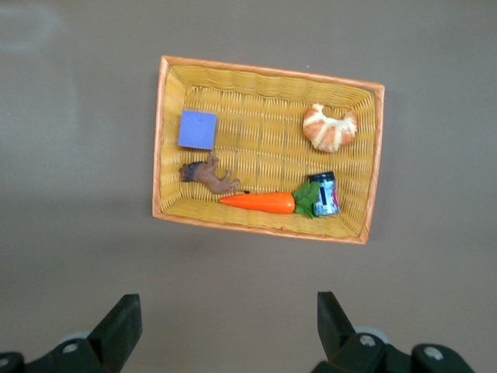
Query: is the basket at pixel (259, 104) thinner than 10 in across
[A] No [B] Yes
Result: A
Query: Let me know the depth of the croissant at pixel (328, 134).
[A] 21 in [B] 34 in [C] 13 in
Result: A
